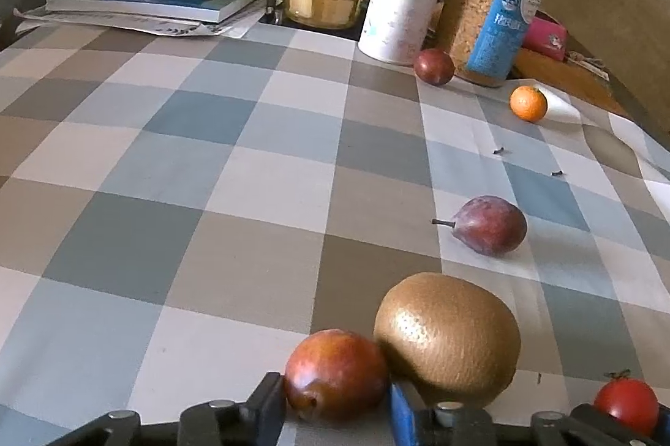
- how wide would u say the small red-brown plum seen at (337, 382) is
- about 3.5 centimeters
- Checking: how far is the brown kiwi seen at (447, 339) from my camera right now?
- about 15.6 centimeters
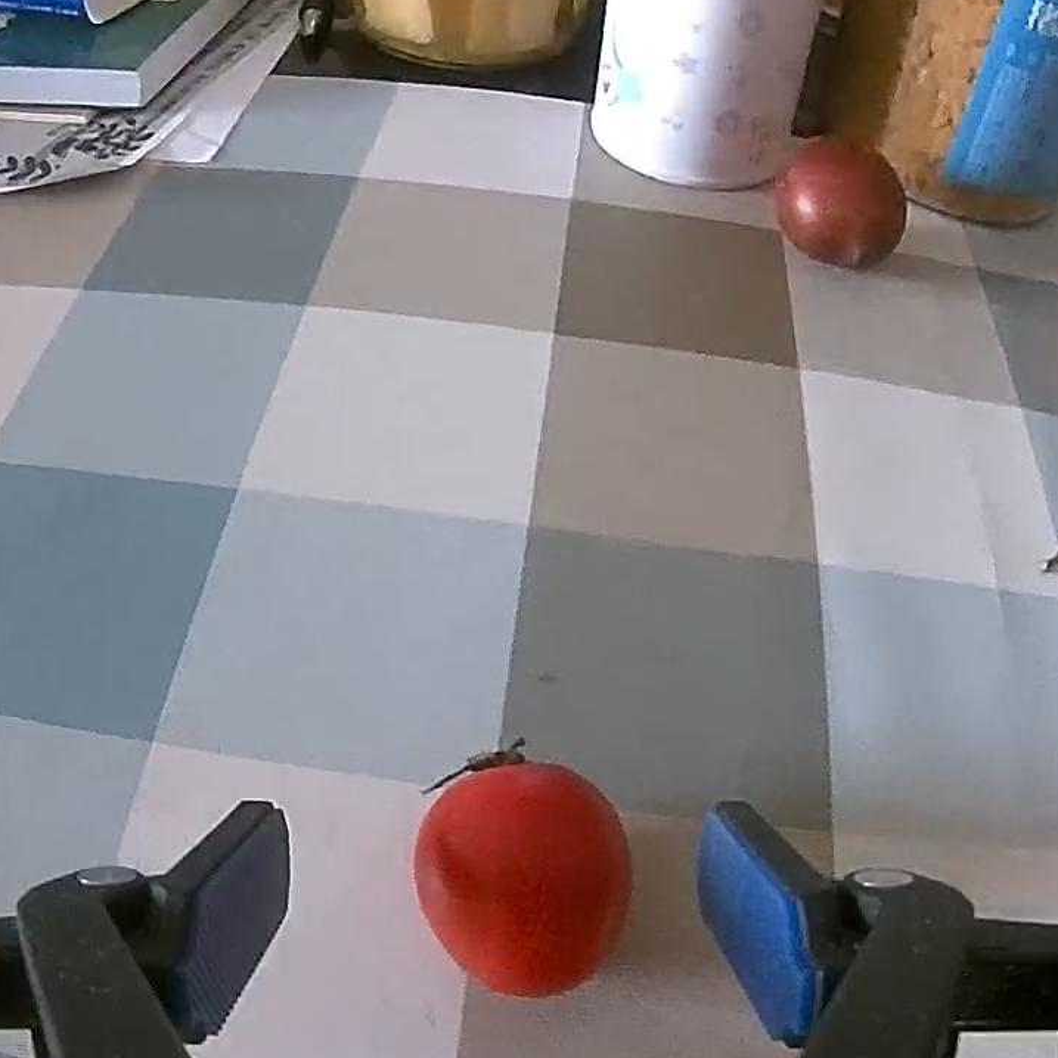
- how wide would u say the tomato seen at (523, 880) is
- about 3.4 centimeters
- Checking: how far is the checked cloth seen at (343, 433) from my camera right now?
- about 25.4 centimeters
